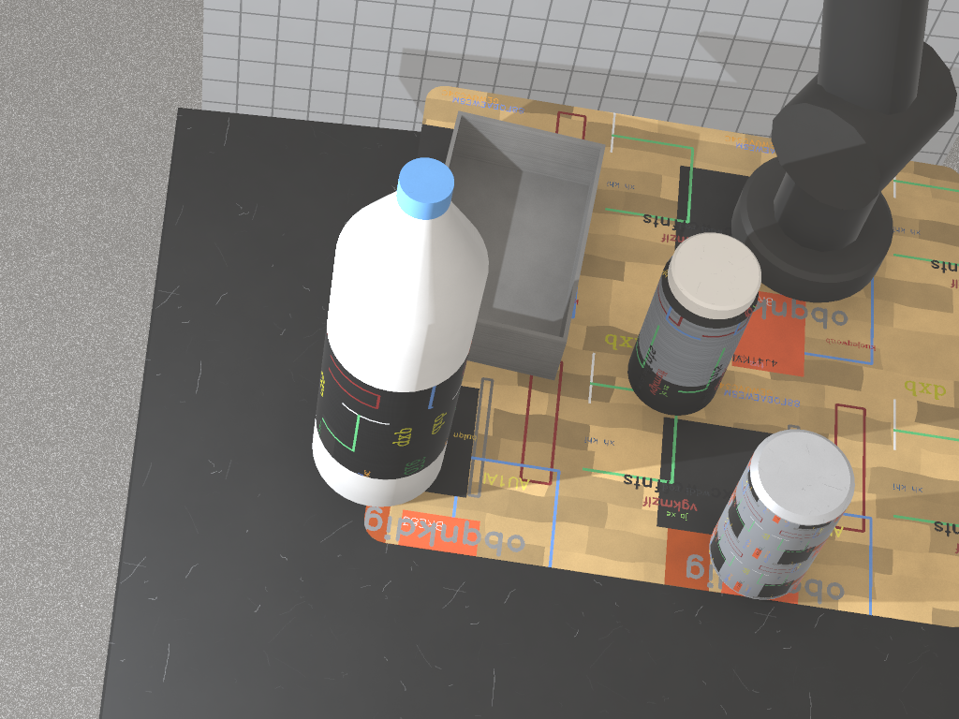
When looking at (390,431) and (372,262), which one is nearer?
(372,262)

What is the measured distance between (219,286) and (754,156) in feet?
1.357

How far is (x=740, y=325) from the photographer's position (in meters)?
1.324

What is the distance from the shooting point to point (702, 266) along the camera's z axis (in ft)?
4.309

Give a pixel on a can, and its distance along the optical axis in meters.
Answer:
(781, 513), 1.257 meters

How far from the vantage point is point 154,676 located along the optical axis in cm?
128.1

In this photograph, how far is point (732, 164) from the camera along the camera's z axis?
60.49 inches

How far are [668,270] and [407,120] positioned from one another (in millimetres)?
774

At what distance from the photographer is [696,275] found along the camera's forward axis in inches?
51.54

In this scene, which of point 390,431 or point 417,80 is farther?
point 417,80

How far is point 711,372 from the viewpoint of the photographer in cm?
136.8

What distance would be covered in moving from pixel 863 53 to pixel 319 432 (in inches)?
16.50

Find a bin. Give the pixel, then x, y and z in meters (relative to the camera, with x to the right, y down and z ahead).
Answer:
[524, 234], at (0.032, -0.089, 1.477)

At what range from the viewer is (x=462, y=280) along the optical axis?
115.8 cm

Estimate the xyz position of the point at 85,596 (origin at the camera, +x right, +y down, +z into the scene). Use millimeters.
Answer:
(-439, 265, 2305)

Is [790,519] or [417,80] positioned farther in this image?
[417,80]

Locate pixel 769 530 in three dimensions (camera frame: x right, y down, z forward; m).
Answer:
(0.179, 0.105, 1.276)

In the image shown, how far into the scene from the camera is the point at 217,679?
4.216 ft

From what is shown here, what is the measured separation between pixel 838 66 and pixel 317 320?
1.281 ft
